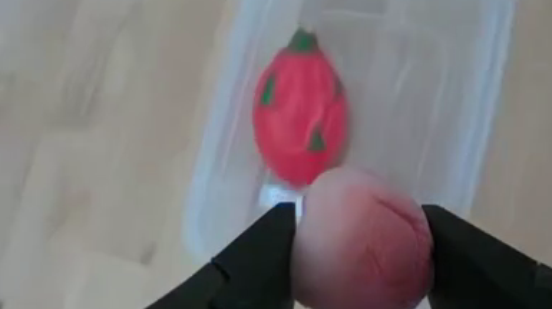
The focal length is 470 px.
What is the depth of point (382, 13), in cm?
26.2
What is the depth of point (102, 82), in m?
0.282
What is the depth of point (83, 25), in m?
0.288
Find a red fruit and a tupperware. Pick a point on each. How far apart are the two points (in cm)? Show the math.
Red fruit: pixel (300, 116), depth ~ 21.3 cm
Tupperware: pixel (469, 60), depth ~ 25.2 cm
Gap in the image plane ~ 9.6 cm
Depth gap = 25.2 - 21.3 = 3.9 cm
Total distance = sqrt(gap in the image plane**2 + depth gap**2) = sqrt(9.6**2 + 3.9**2) = 10.4 cm
